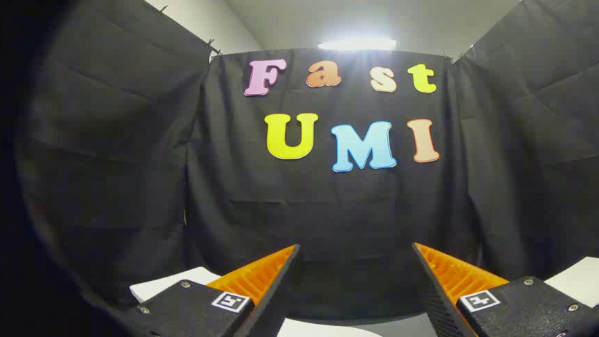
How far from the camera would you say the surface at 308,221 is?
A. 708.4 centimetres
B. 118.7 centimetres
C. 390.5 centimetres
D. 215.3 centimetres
B.

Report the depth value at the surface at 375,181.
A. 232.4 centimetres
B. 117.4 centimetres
B.

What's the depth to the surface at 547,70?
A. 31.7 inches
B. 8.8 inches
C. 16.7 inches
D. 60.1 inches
C.

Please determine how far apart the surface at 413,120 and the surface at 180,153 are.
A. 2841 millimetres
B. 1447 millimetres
B.

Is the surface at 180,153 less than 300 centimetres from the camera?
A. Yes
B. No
A.

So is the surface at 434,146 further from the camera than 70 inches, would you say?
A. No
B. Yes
A.

